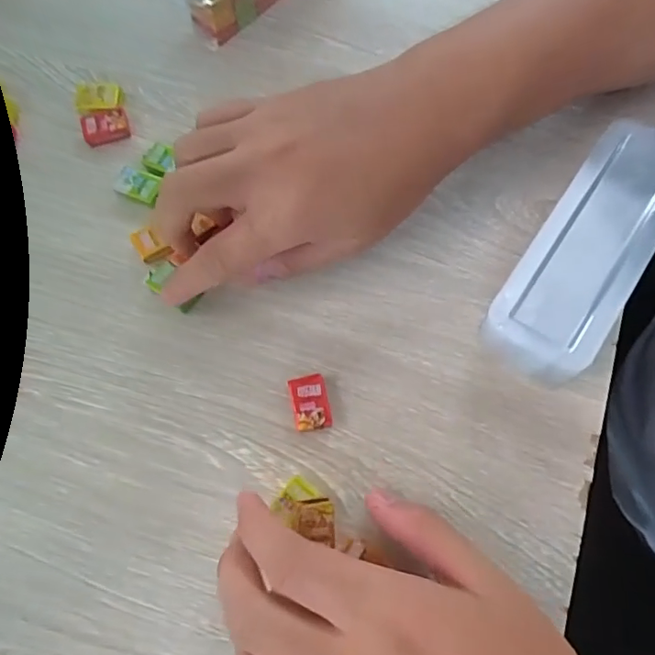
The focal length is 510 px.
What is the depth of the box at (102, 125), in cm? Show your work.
Edge pixels: (81, 132), (128, 121)
Physical span ≈ 2.8 cm
Span in pixels = √((128 - 81)² + (132 - 121)²) = 48 px
Depth = focal length · physical span / span in pixels = 510 · 2.8 / 48 = 29.8 cm
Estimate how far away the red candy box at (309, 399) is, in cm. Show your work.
Edge pixels: (304, 375), (315, 430)
Physical span ≈ 2.7 cm
Span in pixels = √((315 - 304)² + (430 - 375)²) = 56 px
Depth = focal length · physical span / span in pixels = 510 · 2.7 / 56 = 24.6 cm
